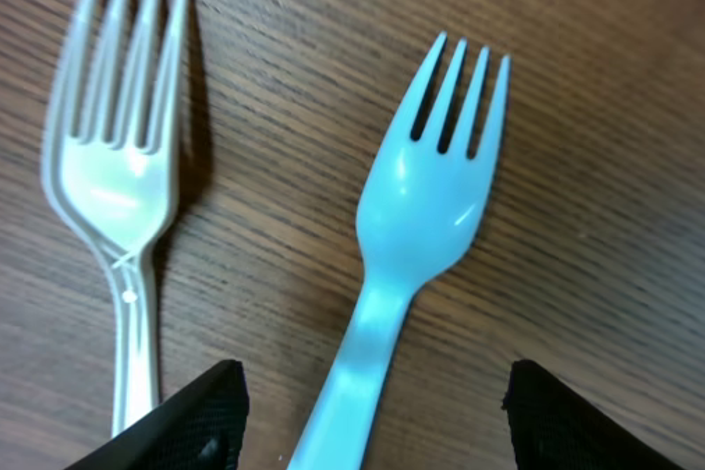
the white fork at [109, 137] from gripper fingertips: 3.0 in.
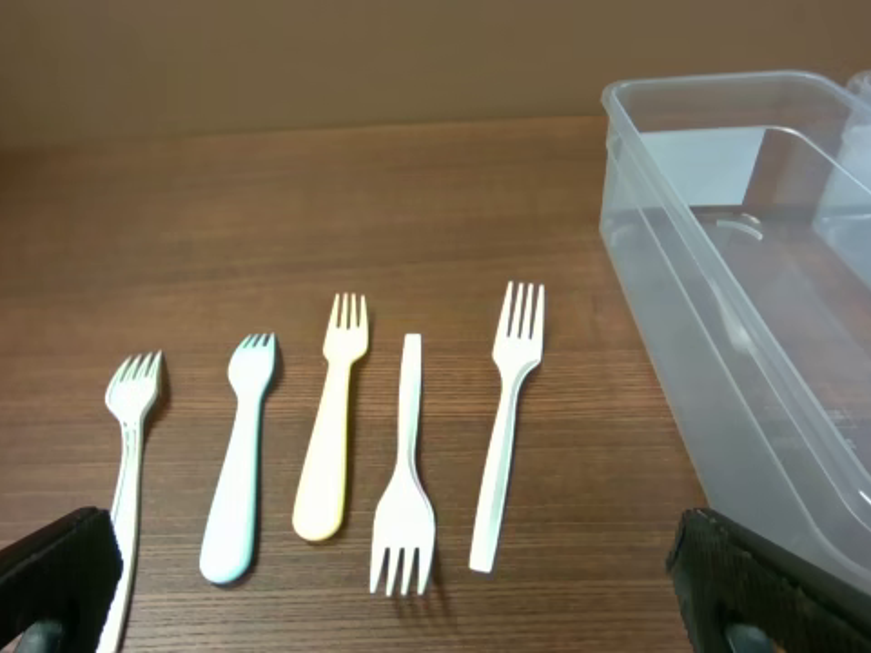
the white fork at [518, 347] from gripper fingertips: 9.9 in.
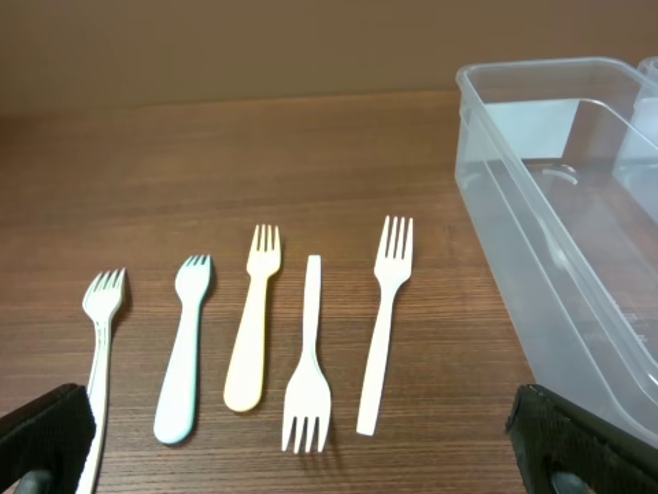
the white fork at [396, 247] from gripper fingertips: 10.8 in.
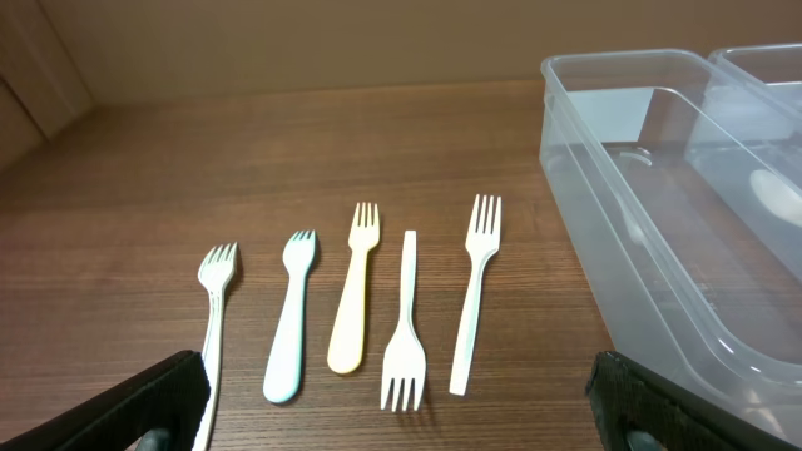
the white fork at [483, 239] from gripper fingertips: 9.9 in.
